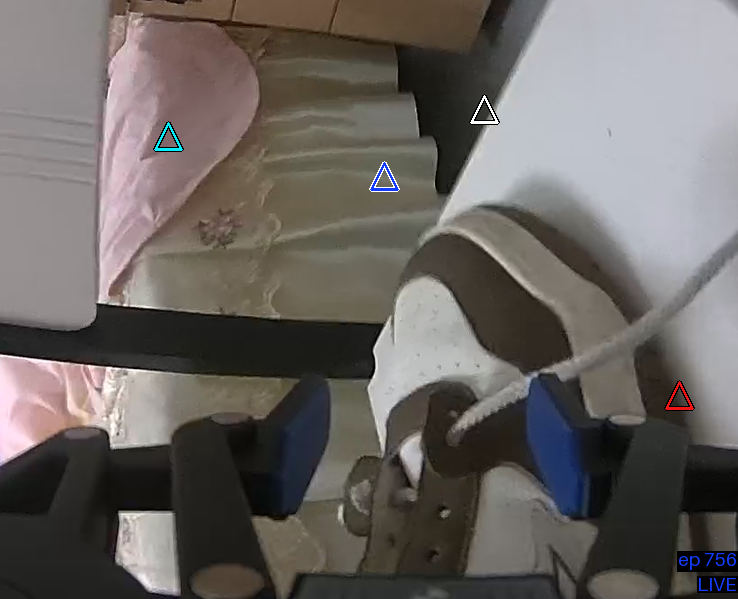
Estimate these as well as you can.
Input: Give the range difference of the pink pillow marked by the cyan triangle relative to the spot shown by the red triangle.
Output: about 632 mm
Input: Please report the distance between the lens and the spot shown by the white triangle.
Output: about 1046 mm
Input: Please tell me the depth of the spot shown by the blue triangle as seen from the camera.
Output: about 885 mm
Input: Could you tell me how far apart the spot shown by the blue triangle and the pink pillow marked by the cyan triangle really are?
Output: about 295 mm
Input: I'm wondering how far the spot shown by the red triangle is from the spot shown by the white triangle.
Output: about 904 mm
